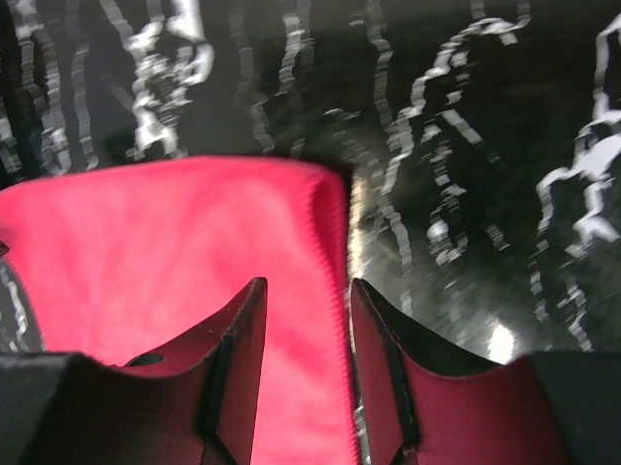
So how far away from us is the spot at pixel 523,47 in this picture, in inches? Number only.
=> 5.5
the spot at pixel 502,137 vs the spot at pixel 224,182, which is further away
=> spot at pixel 224,182
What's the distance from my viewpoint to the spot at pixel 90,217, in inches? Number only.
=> 10.4
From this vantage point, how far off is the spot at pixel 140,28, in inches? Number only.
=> 8.5
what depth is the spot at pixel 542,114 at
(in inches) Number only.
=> 5.6
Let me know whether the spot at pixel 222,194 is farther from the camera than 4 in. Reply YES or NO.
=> YES
